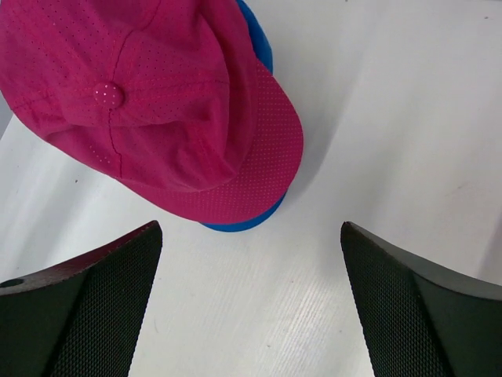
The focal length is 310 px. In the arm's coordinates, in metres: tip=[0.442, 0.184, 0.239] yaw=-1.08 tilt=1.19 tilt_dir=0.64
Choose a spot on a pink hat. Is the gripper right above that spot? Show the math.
Pink hat: at (152, 90)
Spot straight below the gripper: (324, 253)
Error right in the image ≈ -0.071 m
Error up in the image ≈ 0.094 m
Image right, in the arm's axes = (cos(yaw), sin(yaw)) = (cos(-1.08), sin(-1.08)) = (0.471, -0.882)
Image up, in the arm's axes = (-sin(yaw), cos(yaw)) = (0.882, 0.471)
Move = error right · image right + error up · image up = -0.071 · (0.471, -0.882) + 0.094 · (0.882, 0.471) = (0.049, 0.107) m
Goal = tip + move = (0.442, 0.184) + (0.049, 0.107) = (0.491, 0.291) m
Distance to move = √(0.049² + 0.107²) = 0.118 m
Lined up (within 0.02 m)? 0.118 ≥ 0.02, so no
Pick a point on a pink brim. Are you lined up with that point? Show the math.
Pink brim: at (269, 169)
Spot straight below the gripper: (324, 253)
Error right in the image ≈ -0.032 m
Error up in the image ≈ 0.075 m
Image right, in the arm's axes = (cos(yaw), sin(yaw)) = (cos(-1.08), sin(-1.08)) = (0.471, -0.882)
Image up, in the arm's axes = (-sin(yaw), cos(yaw)) = (0.882, 0.471)
Move = error right · image right + error up · image up = -0.032 · (0.471, -0.882) + 0.075 · (0.882, 0.471) = (0.051, 0.064) m
Goal = tip + move = (0.442, 0.184) + (0.051, 0.064) = (0.493, 0.248) m
Distance to move = √(0.051² + 0.064²) = 0.082 m
Lined up (within 0.02 m)? 0.082 ≥ 0.02, so no
